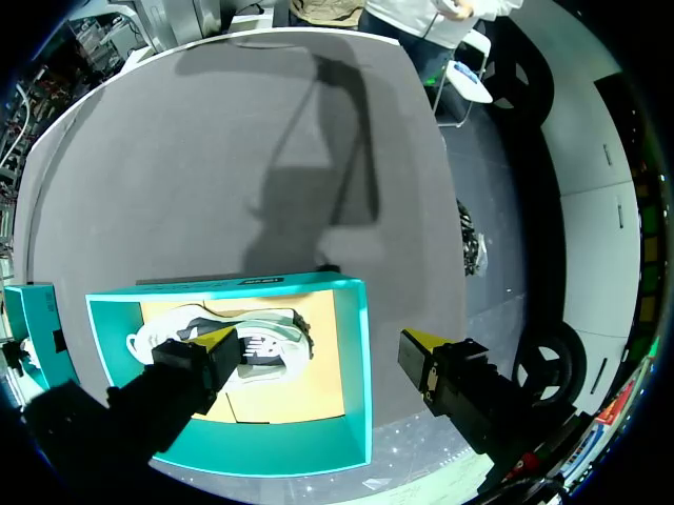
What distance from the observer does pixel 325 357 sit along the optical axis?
0.346 meters

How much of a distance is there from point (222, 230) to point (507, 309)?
206.8 centimetres

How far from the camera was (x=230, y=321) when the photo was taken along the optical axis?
29.4 centimetres

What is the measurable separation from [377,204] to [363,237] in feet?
0.209

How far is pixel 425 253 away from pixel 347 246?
155 millimetres

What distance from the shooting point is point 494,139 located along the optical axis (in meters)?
1.449

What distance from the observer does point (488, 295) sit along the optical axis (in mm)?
1351

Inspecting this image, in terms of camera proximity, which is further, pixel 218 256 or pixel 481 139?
pixel 481 139

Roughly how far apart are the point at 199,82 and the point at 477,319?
1917 millimetres

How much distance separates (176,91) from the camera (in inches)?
12.11

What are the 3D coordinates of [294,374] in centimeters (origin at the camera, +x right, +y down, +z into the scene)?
(-4.3, 15.0, 24.3)

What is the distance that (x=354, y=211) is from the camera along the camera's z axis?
36.8 centimetres

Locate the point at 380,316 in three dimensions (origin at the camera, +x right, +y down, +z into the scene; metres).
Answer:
(0.089, 0.112, 0.371)

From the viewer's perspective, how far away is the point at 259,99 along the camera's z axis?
0.343 metres

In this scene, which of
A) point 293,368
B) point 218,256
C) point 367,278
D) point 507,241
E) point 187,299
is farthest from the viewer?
point 507,241

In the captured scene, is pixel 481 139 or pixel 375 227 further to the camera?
pixel 481 139

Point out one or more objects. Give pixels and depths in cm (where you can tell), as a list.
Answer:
- shoe [269,341]
- box wall [355,368]: 25.2 cm

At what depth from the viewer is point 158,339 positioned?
238 millimetres
